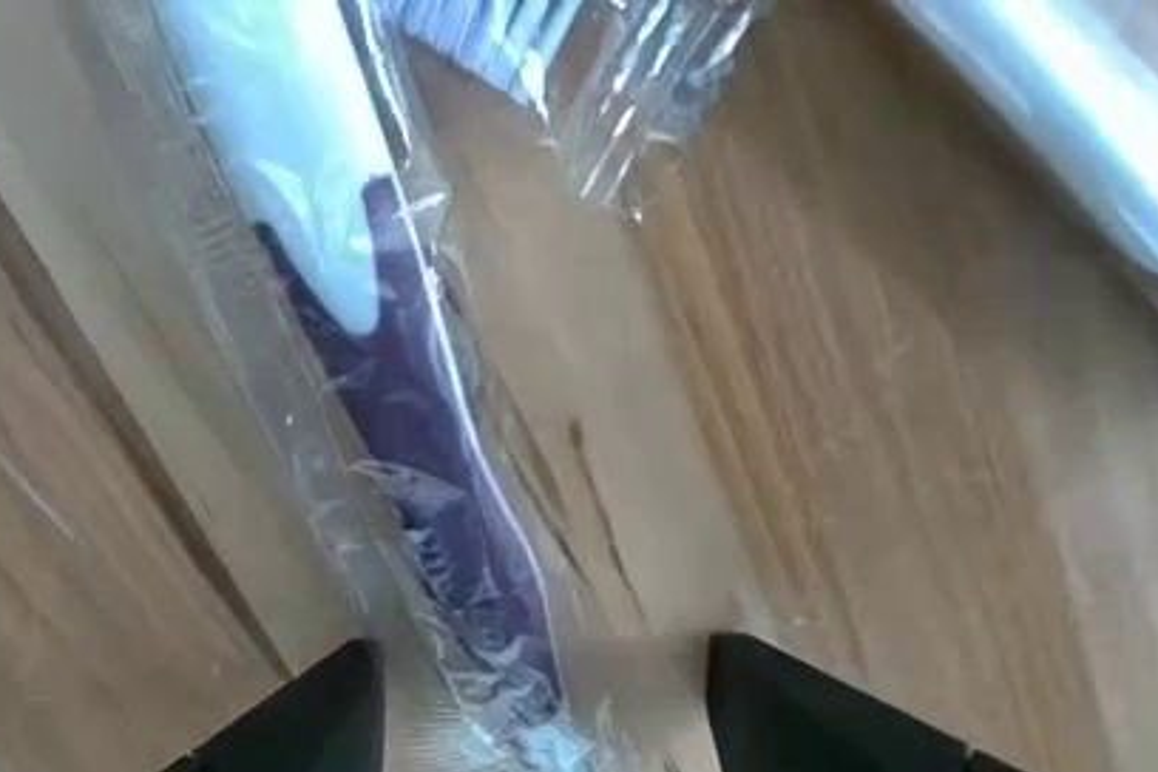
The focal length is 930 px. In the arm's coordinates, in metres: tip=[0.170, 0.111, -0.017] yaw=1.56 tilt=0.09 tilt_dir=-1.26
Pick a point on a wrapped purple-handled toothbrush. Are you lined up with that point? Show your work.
Wrapped purple-handled toothbrush: pixel (455, 569)
Where the gripper would land: (570, 667)
Error right in the picture ≈ -0.013 m
Error up in the picture ≈ 0.014 m
Picture right, in the arm's axes = (cos(yaw), sin(yaw)) = (cos(1.56), sin(1.56)) = (0.011, 1.000)
Picture up, in the arm's axes = (-sin(yaw), cos(yaw)) = (-1.000, 0.011)
Move = error right × picture right + error up × picture up = -0.013 × (0.011, 1.000) + 0.014 × (-1.000, 0.011) = (-0.014, -0.013) m
Target = tip + move = (0.170, 0.111) + (-0.014, -0.013) = (0.156, 0.098) m
Distance to move = √((-0.014)² + (-0.013)²) = 0.019 m
Lined up (within 0.02 m)? 0.019 < 0.02, so yes
